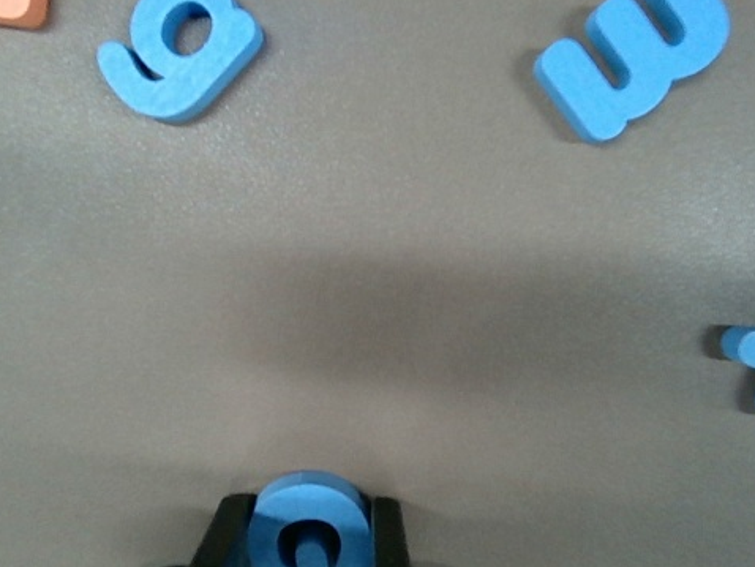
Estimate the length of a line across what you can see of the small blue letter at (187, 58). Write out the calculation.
Physical span ≈ 2.4 cm
Edge pixels: (136, 7), (220, 91)
Span in pixels = √((220 − 136)² + (91 − 7)²) = 119 px
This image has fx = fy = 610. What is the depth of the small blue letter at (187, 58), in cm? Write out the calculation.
Depth = focal length × physical span ÷ span in pixels = 610 × 2.4 ÷ 119 = 12.3 cm
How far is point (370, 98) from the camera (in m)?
0.139
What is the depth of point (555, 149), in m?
0.140
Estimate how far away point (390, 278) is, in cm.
14.6
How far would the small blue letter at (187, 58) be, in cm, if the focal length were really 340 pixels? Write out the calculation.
Depth = focal length × physical span ÷ span in pixels = 340 × 2.4 ÷ 119 = 6.9 cm
